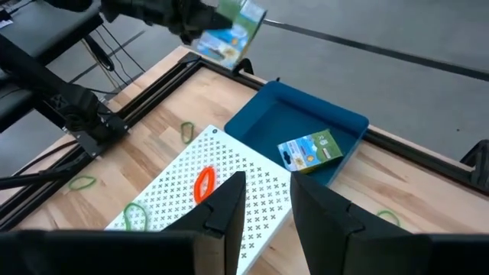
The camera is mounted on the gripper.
How far ahead of the fingertips is the blue-green printed packet, measured along the gripper's pointing direction, in cm? A rough figure will do.
37
Determine if the blue-green printed packet is positioned left of the end effector. Answer yes or no.
yes
up/down in my cam frame to face the blue-green printed packet
up
